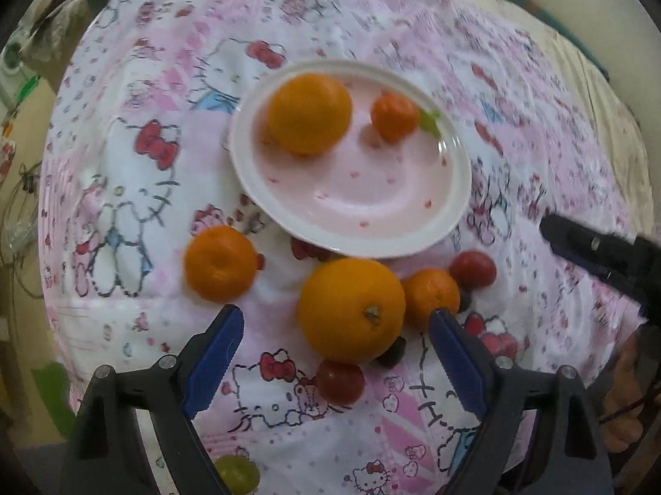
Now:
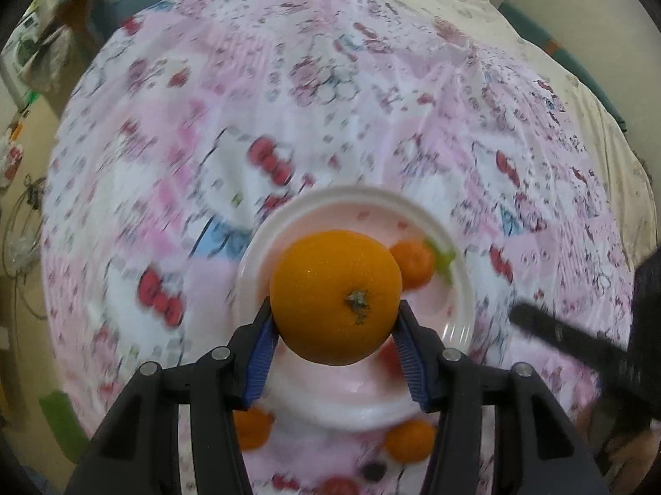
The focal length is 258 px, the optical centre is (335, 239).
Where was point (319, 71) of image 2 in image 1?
[305, 2]
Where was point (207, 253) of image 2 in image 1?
[207, 107]
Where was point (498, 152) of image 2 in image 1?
[473, 64]
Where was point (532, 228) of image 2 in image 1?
[516, 123]
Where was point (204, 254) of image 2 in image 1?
[204, 108]
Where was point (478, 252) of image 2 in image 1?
[463, 121]
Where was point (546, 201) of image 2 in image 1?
[526, 104]
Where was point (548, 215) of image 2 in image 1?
[530, 114]
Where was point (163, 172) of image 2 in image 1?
[171, 64]
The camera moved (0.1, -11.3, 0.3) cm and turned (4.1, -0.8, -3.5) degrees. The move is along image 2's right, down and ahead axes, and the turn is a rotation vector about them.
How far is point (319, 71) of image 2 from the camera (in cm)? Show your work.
In image 1: (305, 2)
Lens distortion: too large to triangulate
Depth ≈ 26.8 cm
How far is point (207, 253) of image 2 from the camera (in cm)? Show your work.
In image 1: (207, 107)
Lens distortion: too large to triangulate
Depth ≈ 18.3 cm
